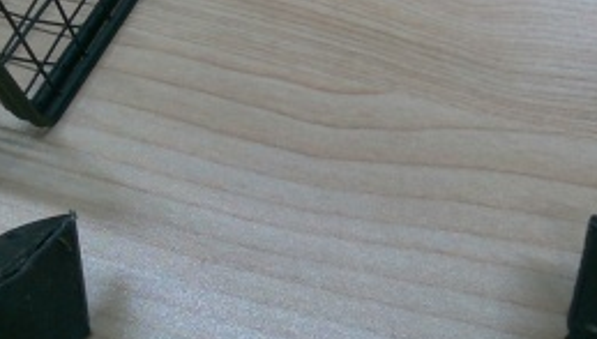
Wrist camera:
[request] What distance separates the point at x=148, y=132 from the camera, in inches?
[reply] Maybe 4.5 in.
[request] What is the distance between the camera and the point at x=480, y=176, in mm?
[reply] Around 111 mm.
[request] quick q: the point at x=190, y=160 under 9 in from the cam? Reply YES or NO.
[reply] YES
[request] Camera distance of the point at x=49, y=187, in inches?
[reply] Somewhere near 4.2 in.
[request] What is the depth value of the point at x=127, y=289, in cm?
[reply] About 9.6 cm from the camera.
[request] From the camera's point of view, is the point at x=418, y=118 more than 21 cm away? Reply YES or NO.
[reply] NO
